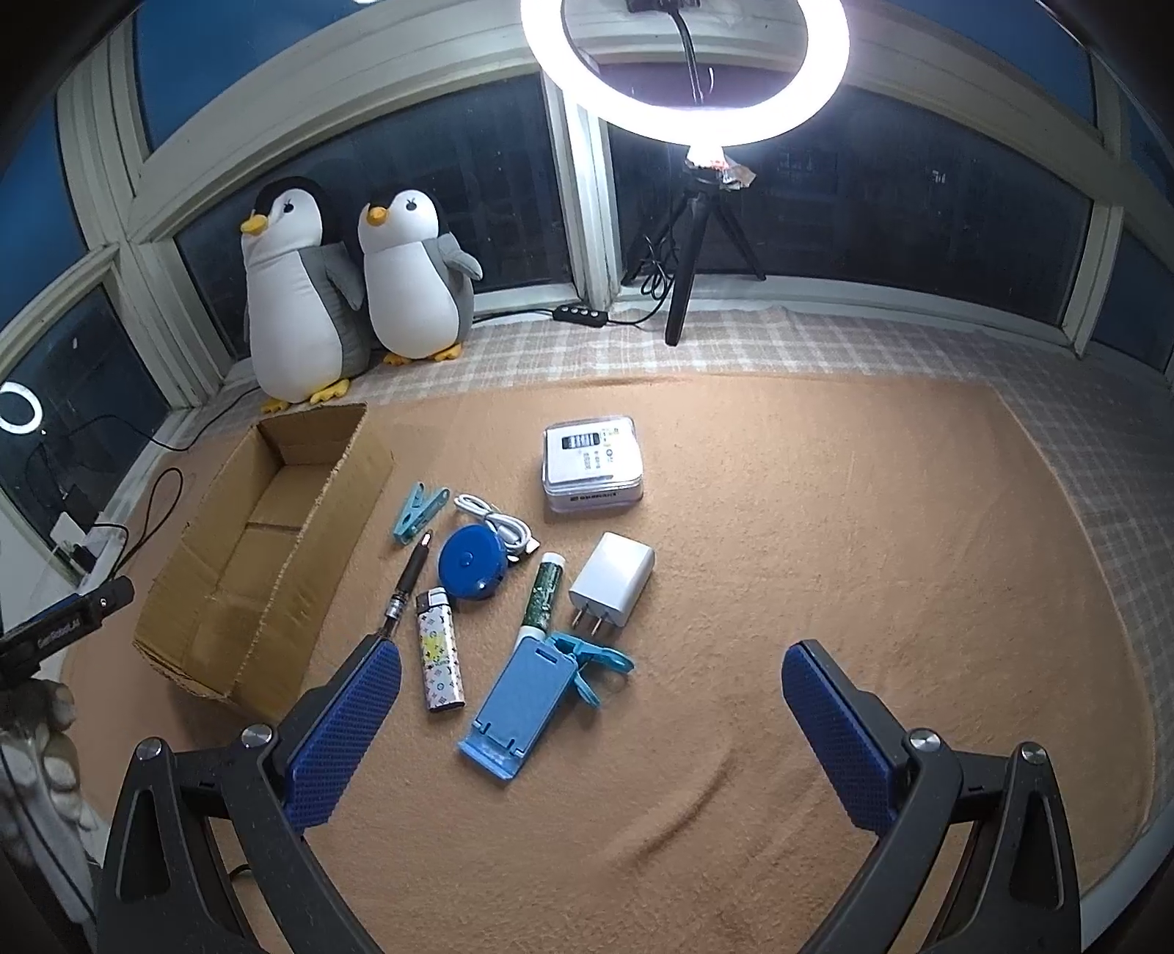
the white charger at (609, 584) aperture needed = 3.7 cm
the tripod leg at (703, 203) distance to camera = 37.0 cm
estimated depth of the blue clip at (417, 508) = 33.1 cm
the white charger at (609, 584) range from camera = 25.8 cm
